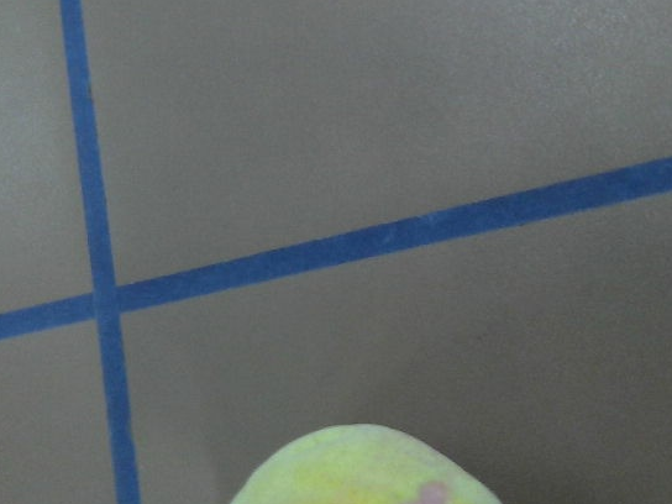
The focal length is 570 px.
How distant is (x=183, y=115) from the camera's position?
0.698ft

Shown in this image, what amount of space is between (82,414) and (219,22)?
15.4 cm

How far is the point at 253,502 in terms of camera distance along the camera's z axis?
15.6 cm

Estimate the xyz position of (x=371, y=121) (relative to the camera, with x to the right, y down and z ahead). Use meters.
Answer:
(0.012, -0.044, 0.191)

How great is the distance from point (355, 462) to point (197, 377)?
7.5 cm

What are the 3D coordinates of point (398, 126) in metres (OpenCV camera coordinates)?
(0.021, -0.042, 0.188)

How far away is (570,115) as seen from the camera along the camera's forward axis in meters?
0.173

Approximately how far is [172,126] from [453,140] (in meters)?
0.105

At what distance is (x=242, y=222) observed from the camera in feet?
0.663

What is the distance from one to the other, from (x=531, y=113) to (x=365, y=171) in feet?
0.184

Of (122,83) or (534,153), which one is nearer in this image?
(534,153)

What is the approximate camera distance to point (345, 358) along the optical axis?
18.7 cm

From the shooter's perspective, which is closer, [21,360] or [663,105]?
[663,105]

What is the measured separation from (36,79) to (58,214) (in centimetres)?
5.9

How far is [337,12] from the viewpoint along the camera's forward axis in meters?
0.198

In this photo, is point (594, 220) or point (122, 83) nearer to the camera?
point (594, 220)

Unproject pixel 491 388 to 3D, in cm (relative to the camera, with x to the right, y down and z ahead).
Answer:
(4.7, 4.1, 17.4)

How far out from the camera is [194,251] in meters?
0.207

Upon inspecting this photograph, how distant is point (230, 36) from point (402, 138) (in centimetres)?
7.8

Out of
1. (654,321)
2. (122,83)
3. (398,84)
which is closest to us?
(654,321)

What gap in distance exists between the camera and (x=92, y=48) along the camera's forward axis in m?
0.228

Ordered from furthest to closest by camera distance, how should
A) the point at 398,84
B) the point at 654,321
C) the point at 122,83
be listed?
1. the point at 122,83
2. the point at 398,84
3. the point at 654,321

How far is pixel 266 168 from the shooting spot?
0.201 m
